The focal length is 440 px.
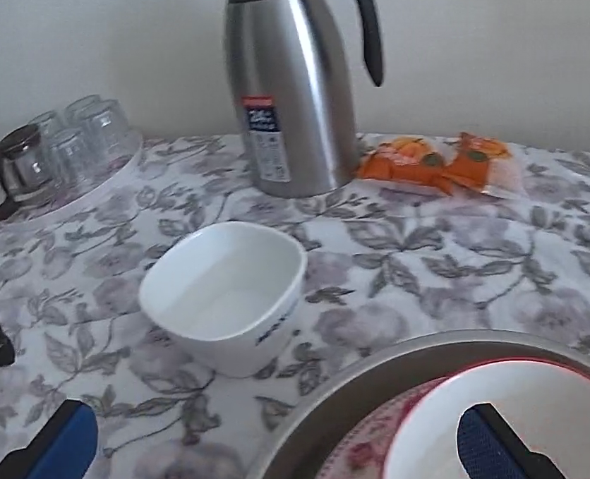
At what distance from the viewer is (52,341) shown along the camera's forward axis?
34.4 cm

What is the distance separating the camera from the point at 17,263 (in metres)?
0.465

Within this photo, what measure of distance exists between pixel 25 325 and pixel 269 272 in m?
0.254

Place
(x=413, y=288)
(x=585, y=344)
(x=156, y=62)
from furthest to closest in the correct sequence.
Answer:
1. (x=156, y=62)
2. (x=413, y=288)
3. (x=585, y=344)

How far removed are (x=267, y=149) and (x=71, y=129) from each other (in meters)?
0.299

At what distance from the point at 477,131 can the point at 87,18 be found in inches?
24.21

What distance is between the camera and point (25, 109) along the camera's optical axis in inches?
28.93

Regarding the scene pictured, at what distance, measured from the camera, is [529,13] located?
419 mm

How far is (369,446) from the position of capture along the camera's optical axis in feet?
0.632

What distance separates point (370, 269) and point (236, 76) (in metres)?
0.228

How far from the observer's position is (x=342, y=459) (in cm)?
18.4

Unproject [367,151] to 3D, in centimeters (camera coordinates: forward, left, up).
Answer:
(51.9, -8.8, 10.8)

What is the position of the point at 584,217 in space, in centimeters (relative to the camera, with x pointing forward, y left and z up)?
(36.7, -29.2, 2.8)

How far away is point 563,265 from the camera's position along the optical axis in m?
0.321

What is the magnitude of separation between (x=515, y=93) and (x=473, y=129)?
0.256 ft

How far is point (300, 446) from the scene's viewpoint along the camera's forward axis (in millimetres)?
192

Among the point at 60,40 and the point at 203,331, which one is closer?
the point at 203,331

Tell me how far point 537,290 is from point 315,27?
12.05 inches

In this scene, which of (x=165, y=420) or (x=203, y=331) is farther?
(x=203, y=331)

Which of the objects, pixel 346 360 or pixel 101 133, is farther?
pixel 101 133

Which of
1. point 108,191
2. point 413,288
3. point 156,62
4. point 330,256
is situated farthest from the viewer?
point 156,62

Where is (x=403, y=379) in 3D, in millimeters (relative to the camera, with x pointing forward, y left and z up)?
(214, -57, -72)

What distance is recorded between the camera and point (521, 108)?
0.494 metres
